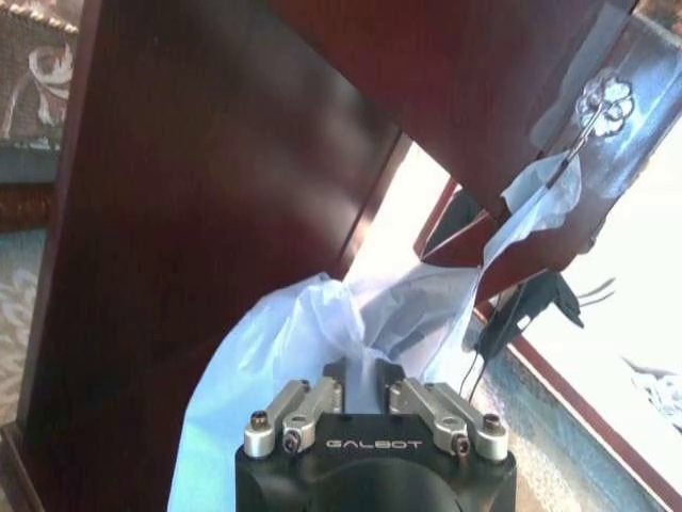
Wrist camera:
Query: What's the z-distance of pixel (32, 40) from the camera in centimetres?
Result: 55.3
Query: Tell me the distance between the camera and pixel (23, 409). Report lengths in centimetres.
Result: 49.7
Query: Which sits closer to the camera, pixel (70, 285) or pixel (103, 85), in this frame?
Result: pixel (103, 85)
Query: How far apart, point to point, are pixel (45, 305) and pixel (23, 409) in centimetres?
Result: 14.9
Query: Please tell me the depth of pixel (133, 155) as seen from the camera. Report lengths in centimetres.
Result: 43.4
Query: Now find how far pixel (103, 85) is from pixel (32, 40). Report lengths in centimetres.
Result: 31.8
